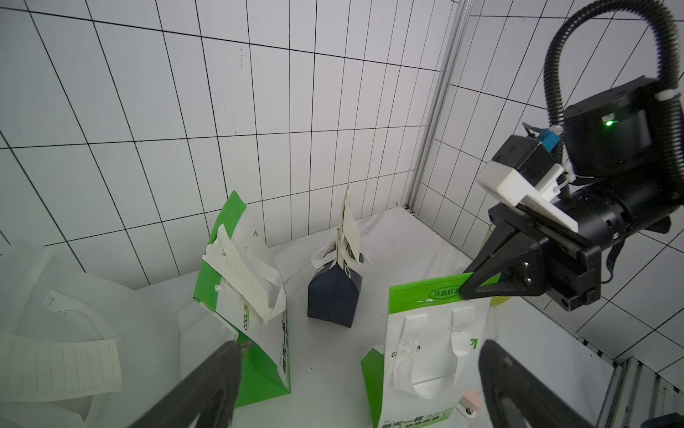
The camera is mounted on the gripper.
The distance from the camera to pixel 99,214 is 44.5 cm.
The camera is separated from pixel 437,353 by 27.3 cm.
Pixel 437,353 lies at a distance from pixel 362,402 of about 22.2 cm.
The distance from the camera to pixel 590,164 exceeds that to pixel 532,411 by 15.5 cm.
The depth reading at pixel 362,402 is 41.2 cm.
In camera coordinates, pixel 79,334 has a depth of 28.8 cm.
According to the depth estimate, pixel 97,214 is 44.2 cm from the camera.
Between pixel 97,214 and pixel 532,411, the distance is 64.7 cm.
